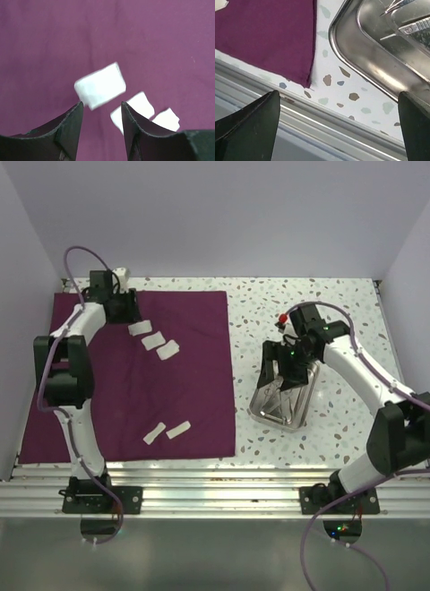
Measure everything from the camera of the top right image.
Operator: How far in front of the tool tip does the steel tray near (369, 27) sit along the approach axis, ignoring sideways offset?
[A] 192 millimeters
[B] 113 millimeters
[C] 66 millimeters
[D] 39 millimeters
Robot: [B]
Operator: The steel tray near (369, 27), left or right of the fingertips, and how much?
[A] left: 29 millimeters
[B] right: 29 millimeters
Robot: [B]
